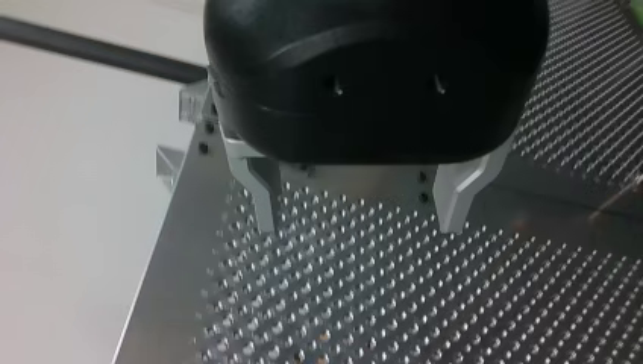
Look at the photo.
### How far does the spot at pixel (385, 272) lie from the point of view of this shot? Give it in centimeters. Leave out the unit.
43.7

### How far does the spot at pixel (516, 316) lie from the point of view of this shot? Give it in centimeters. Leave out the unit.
44.6

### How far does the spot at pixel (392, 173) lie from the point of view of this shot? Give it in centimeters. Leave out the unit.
51.8

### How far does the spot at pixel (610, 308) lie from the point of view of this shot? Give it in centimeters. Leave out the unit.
48.3

